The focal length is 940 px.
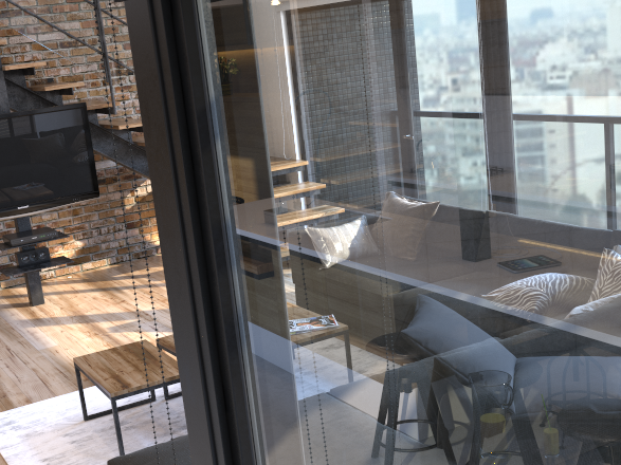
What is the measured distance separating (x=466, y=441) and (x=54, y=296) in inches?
274

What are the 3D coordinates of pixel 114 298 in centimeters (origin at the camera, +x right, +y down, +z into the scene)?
(-153, 52, 726)

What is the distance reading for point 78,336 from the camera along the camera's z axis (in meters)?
6.37

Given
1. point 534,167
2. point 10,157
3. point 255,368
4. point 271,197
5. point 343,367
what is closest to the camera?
point 534,167

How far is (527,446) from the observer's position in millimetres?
852

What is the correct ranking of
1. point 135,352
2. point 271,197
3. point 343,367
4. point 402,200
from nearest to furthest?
point 402,200 < point 343,367 < point 271,197 < point 135,352

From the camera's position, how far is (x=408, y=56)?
0.89 m

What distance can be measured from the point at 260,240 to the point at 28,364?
5.04 m

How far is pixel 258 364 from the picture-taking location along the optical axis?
1.33 m

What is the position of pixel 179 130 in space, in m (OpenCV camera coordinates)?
(-0.19, -0.14, 1.32)

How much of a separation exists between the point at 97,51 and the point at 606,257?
22.3ft

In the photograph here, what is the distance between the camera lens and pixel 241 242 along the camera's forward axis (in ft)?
4.26

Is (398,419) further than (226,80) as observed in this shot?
No

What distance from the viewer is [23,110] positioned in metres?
7.40

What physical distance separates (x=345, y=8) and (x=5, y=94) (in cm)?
650

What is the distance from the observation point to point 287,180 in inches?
45.2

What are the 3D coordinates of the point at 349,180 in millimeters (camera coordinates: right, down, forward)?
(42, -57, 1025)

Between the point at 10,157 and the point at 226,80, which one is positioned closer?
the point at 226,80

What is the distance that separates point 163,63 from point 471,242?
2.07 feet

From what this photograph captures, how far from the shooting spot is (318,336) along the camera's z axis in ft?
3.80

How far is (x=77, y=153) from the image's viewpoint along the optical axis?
7.17 metres

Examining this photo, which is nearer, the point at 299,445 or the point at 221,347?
the point at 299,445

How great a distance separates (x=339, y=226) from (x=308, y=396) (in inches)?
10.7
